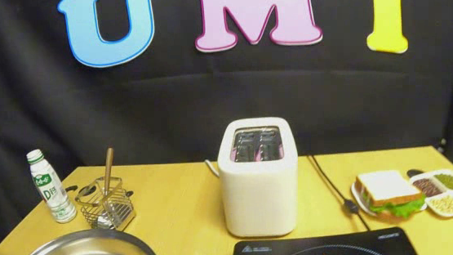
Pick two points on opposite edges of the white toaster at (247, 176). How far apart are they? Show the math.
Actual size ≈ 11.9 cm
Edges: (219, 176), (296, 176)
Size in the image = 296 - 219 = 77 px
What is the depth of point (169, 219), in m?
0.531
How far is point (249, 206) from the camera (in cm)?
42.0
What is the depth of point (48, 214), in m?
0.550
